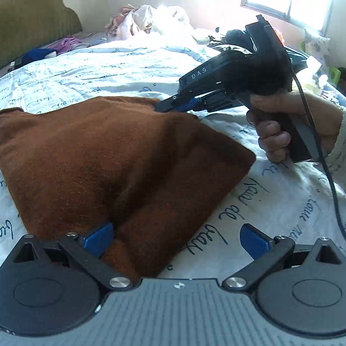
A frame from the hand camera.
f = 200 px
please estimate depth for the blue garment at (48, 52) 75.6 cm.
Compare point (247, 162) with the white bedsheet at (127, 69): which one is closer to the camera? Point (247, 162).
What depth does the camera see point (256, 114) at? 20.9 cm.
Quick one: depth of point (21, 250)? 6.8 cm.
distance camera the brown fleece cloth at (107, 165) 16.1 cm.
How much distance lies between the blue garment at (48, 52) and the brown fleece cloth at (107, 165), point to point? 106.8 cm.
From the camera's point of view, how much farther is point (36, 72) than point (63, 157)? 24.6 cm.
